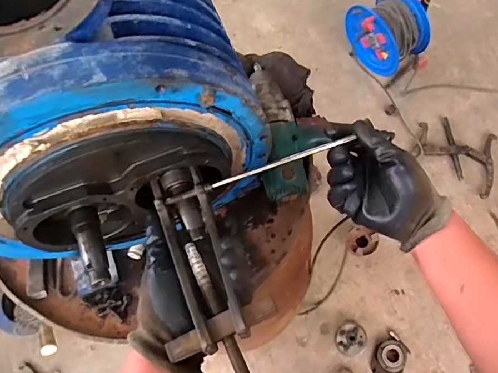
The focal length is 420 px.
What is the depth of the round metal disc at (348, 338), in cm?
145.2
